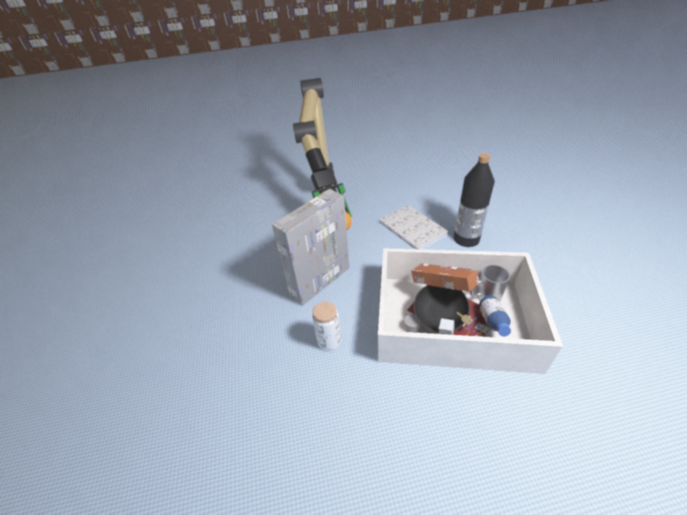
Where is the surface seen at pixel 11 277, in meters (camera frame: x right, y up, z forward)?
(-1.148, -0.070, 1.252)

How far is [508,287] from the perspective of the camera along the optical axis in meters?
1.070

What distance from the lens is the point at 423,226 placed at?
1282 millimetres

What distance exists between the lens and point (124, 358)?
0.981 meters

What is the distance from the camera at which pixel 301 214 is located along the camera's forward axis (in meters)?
0.934

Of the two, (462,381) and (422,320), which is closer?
(462,381)

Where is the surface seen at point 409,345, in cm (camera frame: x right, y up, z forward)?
(15.5, -20.8, 85.5)

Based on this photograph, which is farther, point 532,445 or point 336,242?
point 336,242

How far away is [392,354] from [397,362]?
37 millimetres

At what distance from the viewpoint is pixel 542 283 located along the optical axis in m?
1.075

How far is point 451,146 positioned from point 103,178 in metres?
1.671

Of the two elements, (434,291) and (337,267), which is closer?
(434,291)

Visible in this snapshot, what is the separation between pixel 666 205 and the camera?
130.1 centimetres

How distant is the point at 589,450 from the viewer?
74.4cm

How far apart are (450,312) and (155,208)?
1252mm

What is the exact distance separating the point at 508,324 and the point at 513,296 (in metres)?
0.203

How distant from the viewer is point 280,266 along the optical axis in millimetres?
1203

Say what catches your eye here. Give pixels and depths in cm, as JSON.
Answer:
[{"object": "cylinder", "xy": [411, 324], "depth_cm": 95.8}, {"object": "jar", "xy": [326, 325], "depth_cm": 87.7}, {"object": "bowl", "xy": [440, 306], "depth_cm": 98.4}, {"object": "box", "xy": [446, 276], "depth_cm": 92.0}]
